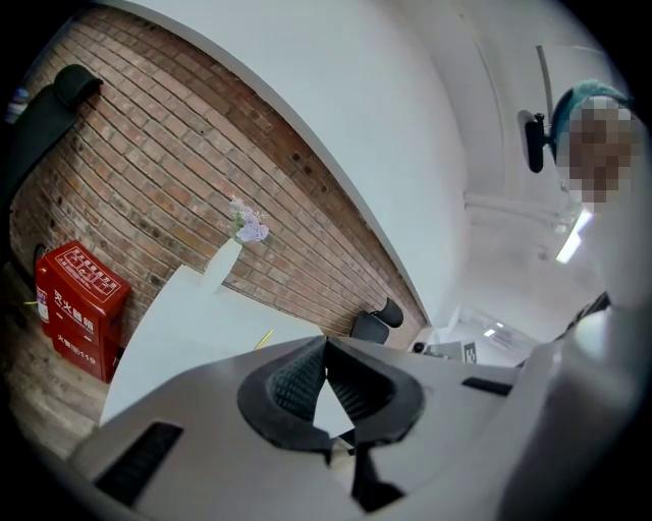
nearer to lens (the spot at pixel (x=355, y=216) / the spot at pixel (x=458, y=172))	spot at pixel (x=355, y=216)
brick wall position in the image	(x=205, y=172)
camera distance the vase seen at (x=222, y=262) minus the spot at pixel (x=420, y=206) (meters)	-0.482
